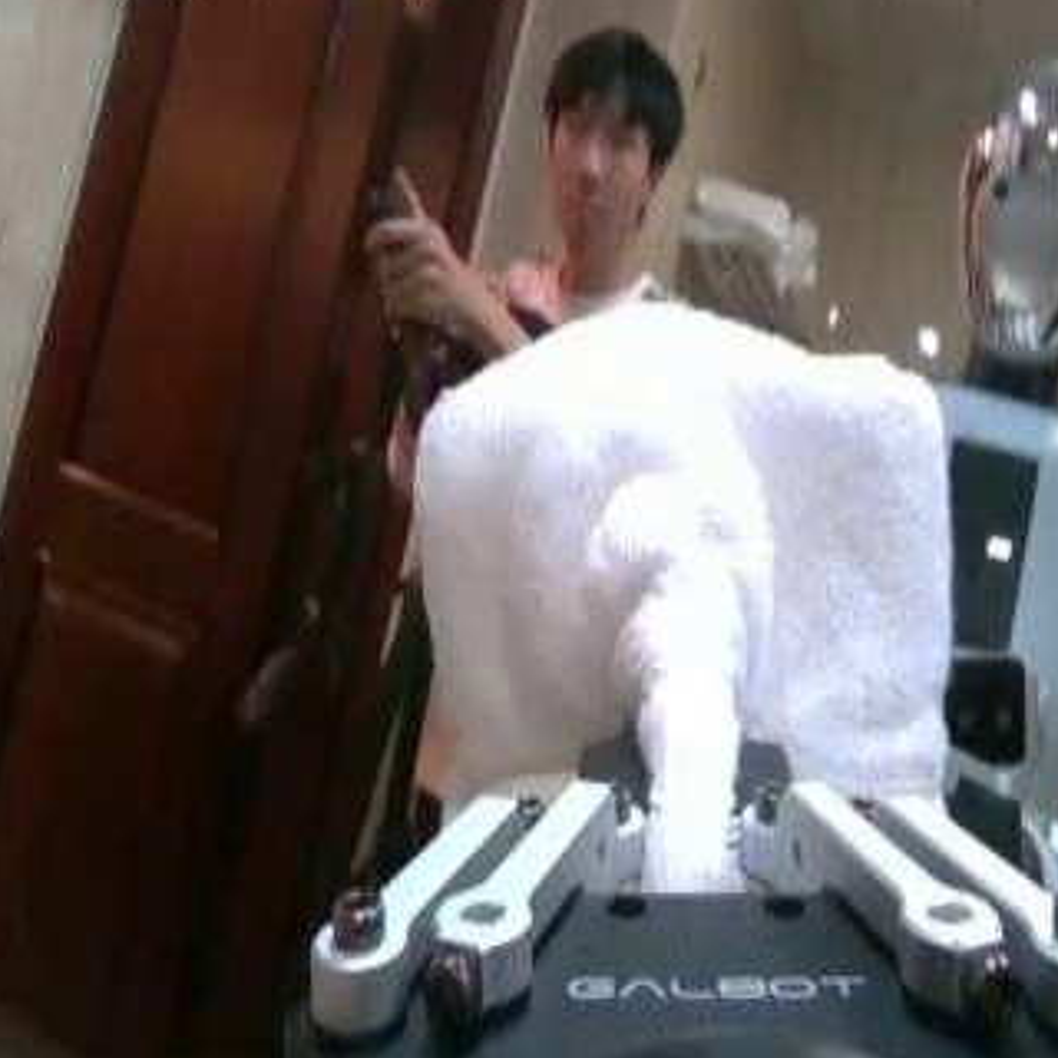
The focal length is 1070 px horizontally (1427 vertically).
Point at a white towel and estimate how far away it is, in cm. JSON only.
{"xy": [686, 510], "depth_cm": 19.0}
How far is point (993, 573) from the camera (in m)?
0.83
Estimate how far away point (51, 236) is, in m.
1.10
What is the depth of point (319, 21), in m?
1.92
